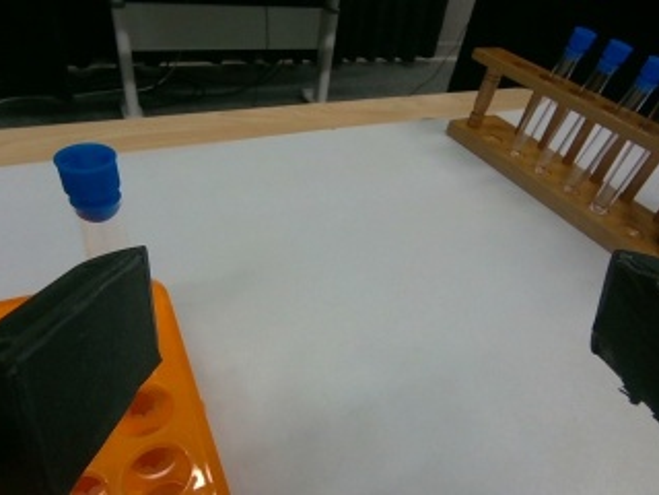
How far into the scene is the orange rack at (x=174, y=456), counting from the camera?
(A) 10.3 in (B) 5.5 in
=> (B) 5.5 in
Tell me the distance between the camera and the wooden rack at (x=604, y=155).
(A) 14.9 in (B) 26.5 in
=> (A) 14.9 in
Between the orange rack at (x=174, y=456) and the wooden rack at (x=604, y=155), what's the distance?
(A) 23.2 in (B) 15.7 in (C) 34.4 in
=> (B) 15.7 in
How far away does the spot at pixel (x=3, y=211) sit from the point where this was shot?
(A) 7.0 in (B) 11.0 in (C) 4.5 in
=> (B) 11.0 in
What's the camera's distance to the spot at pixel (x=452, y=234)?
(A) 6.5 in (B) 13.0 in
=> (B) 13.0 in
What's the length of the vector from the spot at pixel (x=252, y=314) to the spot at pixel (x=217, y=271)?
(A) 0.8 in (B) 0.4 in (C) 3.1 in (D) 1.6 in
=> (D) 1.6 in
Can you tell how far the spot at pixel (x=252, y=314) is from the camera?
(A) 20.7 in (B) 9.7 in (C) 30.2 in (D) 14.2 in
=> (B) 9.7 in
